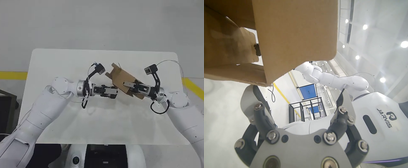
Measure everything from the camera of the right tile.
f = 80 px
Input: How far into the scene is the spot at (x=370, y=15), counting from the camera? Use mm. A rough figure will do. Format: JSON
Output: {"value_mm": 2623}
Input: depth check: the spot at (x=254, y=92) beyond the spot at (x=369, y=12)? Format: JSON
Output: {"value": false}
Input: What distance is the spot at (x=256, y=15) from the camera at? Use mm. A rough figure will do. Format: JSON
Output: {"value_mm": 51}
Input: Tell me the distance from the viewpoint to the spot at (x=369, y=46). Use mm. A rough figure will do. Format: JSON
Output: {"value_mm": 3164}
